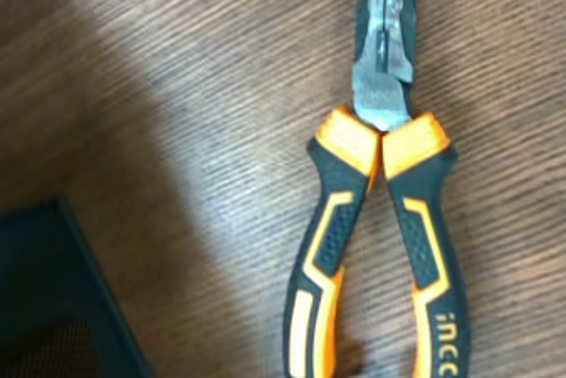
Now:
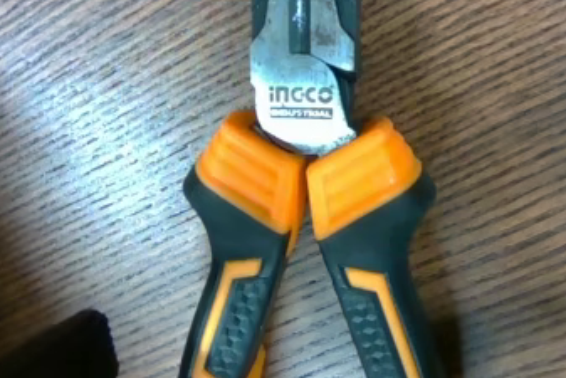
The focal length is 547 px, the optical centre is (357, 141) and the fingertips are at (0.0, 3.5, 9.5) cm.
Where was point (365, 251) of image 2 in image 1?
[415, 187]
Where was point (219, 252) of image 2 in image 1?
[326, 187]
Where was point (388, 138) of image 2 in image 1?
[431, 121]
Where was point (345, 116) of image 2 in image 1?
[406, 108]
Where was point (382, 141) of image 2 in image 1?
[427, 122]
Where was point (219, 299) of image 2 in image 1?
[325, 216]
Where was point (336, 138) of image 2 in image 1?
[400, 121]
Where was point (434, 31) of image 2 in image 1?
[459, 62]
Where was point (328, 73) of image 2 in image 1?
[397, 83]
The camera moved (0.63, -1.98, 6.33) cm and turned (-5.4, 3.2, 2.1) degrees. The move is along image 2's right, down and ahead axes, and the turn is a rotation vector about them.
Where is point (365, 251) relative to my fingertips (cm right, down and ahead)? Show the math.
Same point in image 1: (415, 187)
Lens distortion: small
Without the rotation = (415, 187) rotated by (5.4, -3.2, -2.1) degrees = (385, 134)
Parallax in y = 134 - 251 = -117 px
Pixels from centre = 134 - 141 = -7 px
Depth = (focal length * move down - pixels from centre * move ahead) / parallax = (547 * (-1.98) - (-7) * 6.33) / (-117) = (-1083.06 - (-44.31)) / (-117) = -1038.75 / (-117) = 8.9 cm
Right of the camera = (x - centre x) * depth / focal length = (365 - 357) * 8.9 / 547 = 0.1 cm
Down from the camera = (y - centre y) * depth / focal length = (251 - 141) * 8.9 / 547 = 1.8 cm
Offset = (right, down, depth) - fingertips = (0.1, 1.8, 8.9) - (0.0, 3.5, 9.5) = (0.1, -1.7, -0.6) cm
Would the fingertips close on that exact spot? maybe
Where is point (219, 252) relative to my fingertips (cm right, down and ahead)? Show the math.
Same point in image 1: (326, 187)
Lens distortion: small
Without the rotation = (326, 187) rotated by (5.4, -3.2, -2.1) degrees = (296, 137)
Parallax in y = 137 - 252 = -115 px
Pixels from centre = 137 - 141 = -4 px
Depth = (focal length * move down - pixels from centre * move ahead) / parallax = (547 * (-1.98) - (-4) * 6.33) / (-115) = (-1083.06 - (-25.32)) / (-115) = -1057.74 / (-115) = 9.2 cm
Right of the camera = (x - centre x) * depth / focal length = (219 - 357) * 9.2 / 547 = -2.3 cm
Down from the camera = (y - centre y) * depth / focal length = (252 - 141) * 9.2 / 547 = 1.9 cm
Offset = (right, down, depth) - fingertips = (-2.3, 1.9, 9.2) - (0.0, 3.5, 9.5) = (-2.3, -1.6, -0.3) cm
Would the fingertips close on that exact spot? maybe
